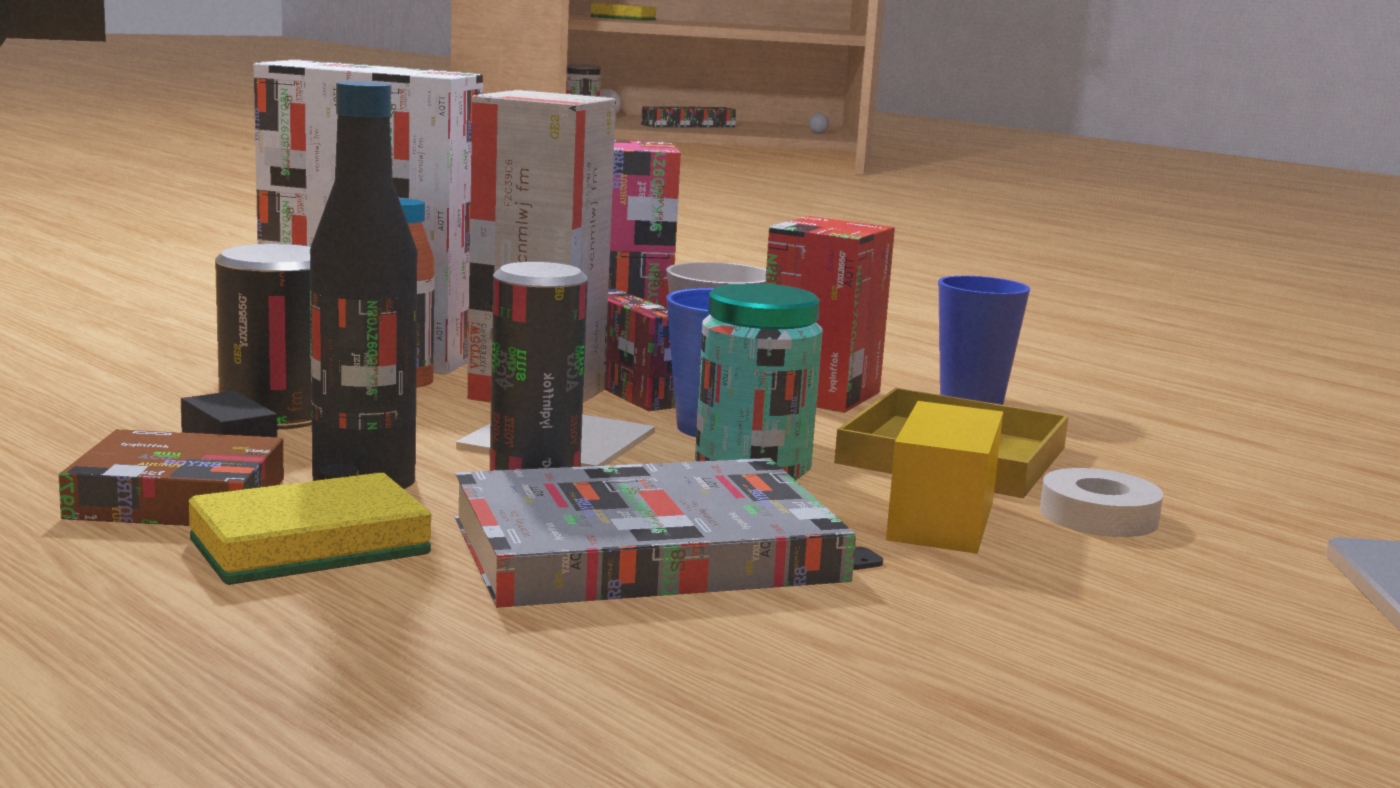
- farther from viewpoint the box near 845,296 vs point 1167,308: point 1167,308
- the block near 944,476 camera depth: 83.8 centimetres
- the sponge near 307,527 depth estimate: 75.9 centimetres
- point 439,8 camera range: 502.5 centimetres
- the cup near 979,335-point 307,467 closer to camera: point 307,467
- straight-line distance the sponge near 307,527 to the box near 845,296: 46.3 centimetres
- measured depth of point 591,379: 110.1 centimetres
